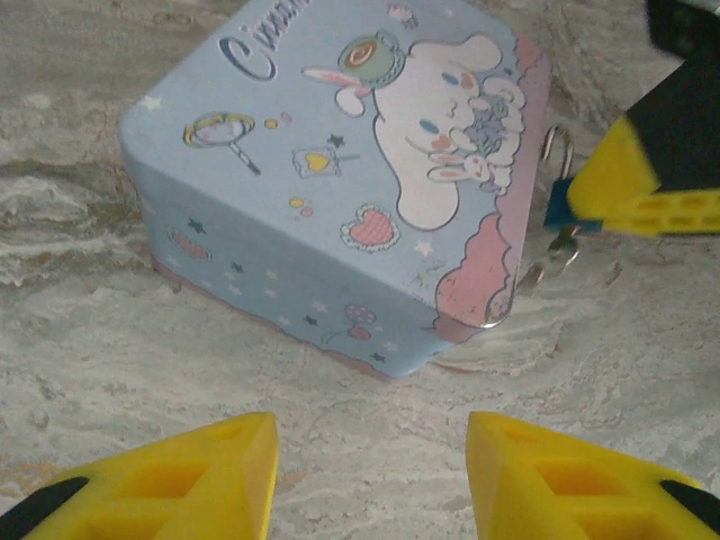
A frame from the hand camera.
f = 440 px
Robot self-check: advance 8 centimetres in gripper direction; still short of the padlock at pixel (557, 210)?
yep
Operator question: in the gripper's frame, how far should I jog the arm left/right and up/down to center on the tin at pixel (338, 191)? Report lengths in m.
Shift 0.011 metres to the left and 0.035 metres up.
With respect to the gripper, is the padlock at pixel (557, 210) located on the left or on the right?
Pretty sure it's right.
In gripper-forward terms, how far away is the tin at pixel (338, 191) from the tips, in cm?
The tin at pixel (338, 191) is 6.5 centimetres ahead.
